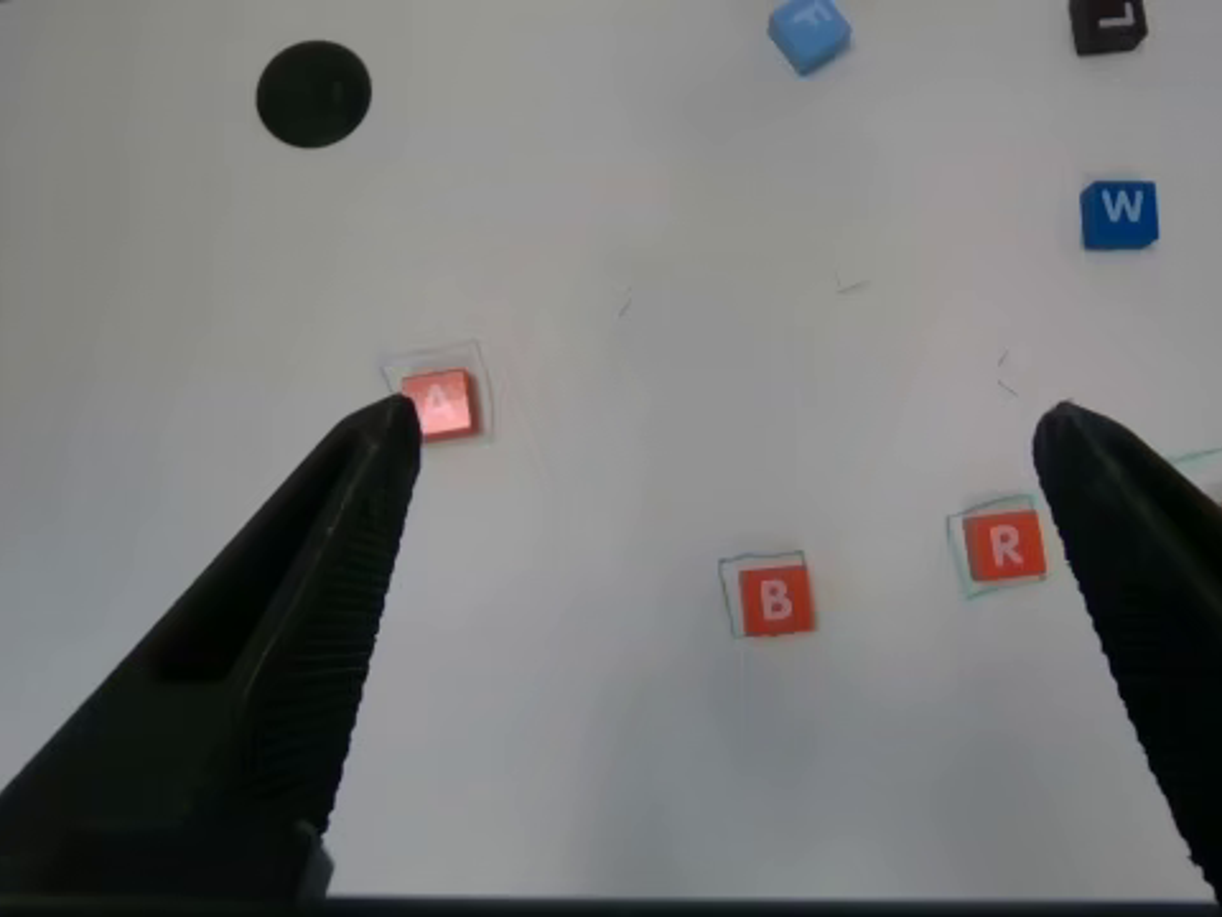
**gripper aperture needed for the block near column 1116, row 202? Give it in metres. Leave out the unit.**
0.035

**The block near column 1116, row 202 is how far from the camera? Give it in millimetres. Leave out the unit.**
392

